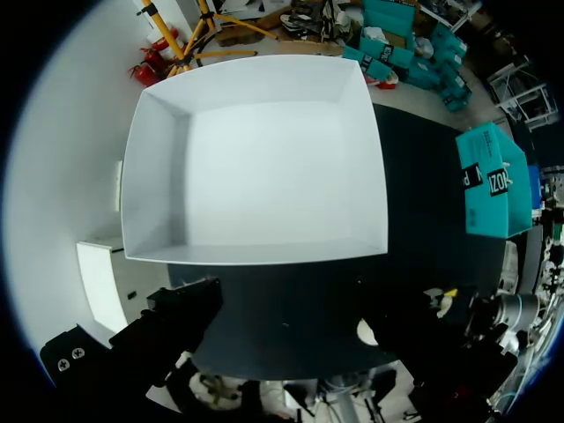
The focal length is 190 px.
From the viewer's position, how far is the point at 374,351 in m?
0.348

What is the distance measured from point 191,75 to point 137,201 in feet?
0.774

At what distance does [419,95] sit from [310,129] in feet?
5.305

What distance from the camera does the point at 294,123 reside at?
34.0 centimetres

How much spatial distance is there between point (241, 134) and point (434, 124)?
1.645 feet

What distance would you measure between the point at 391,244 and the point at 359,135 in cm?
23.2

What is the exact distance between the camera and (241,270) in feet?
1.130

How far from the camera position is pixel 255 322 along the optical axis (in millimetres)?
346

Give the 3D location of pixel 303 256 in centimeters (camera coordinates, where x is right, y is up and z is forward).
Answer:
(2.1, -5.1, 23.3)

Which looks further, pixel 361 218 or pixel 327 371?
pixel 327 371

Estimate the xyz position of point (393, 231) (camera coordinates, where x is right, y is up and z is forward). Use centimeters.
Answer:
(22.3, -3.1, 34.5)

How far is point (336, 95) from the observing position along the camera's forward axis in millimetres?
310

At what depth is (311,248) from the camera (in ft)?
0.920

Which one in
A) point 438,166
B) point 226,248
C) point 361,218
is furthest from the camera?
point 438,166

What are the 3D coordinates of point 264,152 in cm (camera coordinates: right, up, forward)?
(-4.3, 12.3, 34.1)

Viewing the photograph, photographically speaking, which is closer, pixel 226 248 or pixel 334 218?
pixel 226 248

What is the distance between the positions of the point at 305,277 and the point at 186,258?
219 millimetres

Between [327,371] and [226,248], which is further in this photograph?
[327,371]

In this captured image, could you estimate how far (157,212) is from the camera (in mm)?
302

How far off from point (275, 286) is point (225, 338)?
190 mm

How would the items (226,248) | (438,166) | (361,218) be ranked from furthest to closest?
(438,166), (226,248), (361,218)

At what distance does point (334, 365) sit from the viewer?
1.144ft

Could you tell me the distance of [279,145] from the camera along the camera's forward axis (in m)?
0.341
